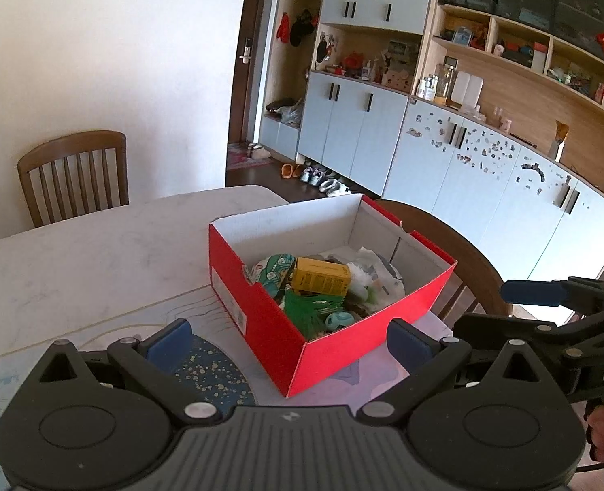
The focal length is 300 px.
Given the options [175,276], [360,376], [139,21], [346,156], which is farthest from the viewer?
[346,156]

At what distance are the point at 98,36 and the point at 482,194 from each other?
2110 mm

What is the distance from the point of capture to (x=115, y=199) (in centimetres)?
105.9

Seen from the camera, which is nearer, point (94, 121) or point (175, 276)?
point (175, 276)

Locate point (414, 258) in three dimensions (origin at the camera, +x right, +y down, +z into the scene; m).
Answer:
(0.177, 0.020, 0.456)

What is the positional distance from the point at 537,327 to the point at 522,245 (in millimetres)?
1883

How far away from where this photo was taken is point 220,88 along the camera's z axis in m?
1.190

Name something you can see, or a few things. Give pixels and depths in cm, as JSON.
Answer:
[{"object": "printed mat", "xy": [212, 368], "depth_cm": 32.0}, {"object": "pale table", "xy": [91, 262], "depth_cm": 40.8}, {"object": "yellow carton", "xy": [320, 276], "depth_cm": 37.1}, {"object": "teal patterned pouch", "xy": [275, 266], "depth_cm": 41.1}, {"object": "red shoebox", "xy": [253, 303], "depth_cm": 31.3}]

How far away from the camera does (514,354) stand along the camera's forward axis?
74 millimetres

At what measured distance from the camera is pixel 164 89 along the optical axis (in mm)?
1024

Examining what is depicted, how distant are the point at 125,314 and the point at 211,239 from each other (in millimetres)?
159

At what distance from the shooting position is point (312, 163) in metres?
2.742

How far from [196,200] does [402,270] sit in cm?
43.8

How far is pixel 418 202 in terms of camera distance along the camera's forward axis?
6.533 ft

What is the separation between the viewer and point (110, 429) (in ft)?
0.147

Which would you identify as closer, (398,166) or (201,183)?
(201,183)

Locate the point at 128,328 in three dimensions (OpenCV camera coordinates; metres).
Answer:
(-0.222, 0.107, 0.333)

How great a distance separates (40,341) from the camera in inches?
10.61
